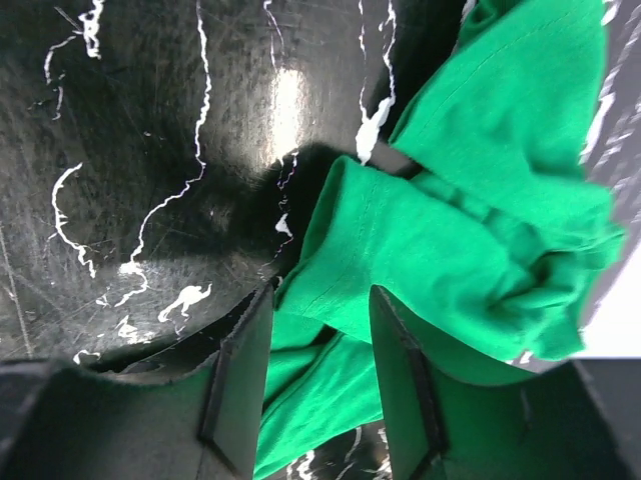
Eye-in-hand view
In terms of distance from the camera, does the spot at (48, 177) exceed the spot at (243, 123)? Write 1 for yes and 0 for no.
0
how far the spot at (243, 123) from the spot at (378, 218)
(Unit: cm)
6.3 centimeters
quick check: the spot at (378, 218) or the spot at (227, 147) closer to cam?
the spot at (227, 147)
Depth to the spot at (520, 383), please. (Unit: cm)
4.2 centimeters
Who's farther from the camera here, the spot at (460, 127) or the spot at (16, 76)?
the spot at (460, 127)
